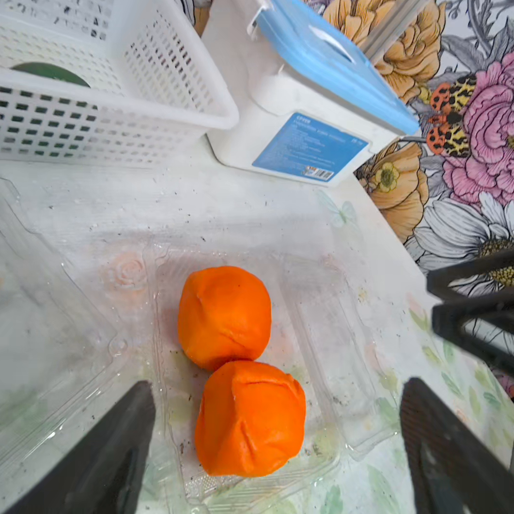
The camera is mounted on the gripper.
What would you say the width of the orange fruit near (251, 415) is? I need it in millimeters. 72 mm
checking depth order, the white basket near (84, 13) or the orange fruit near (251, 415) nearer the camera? the orange fruit
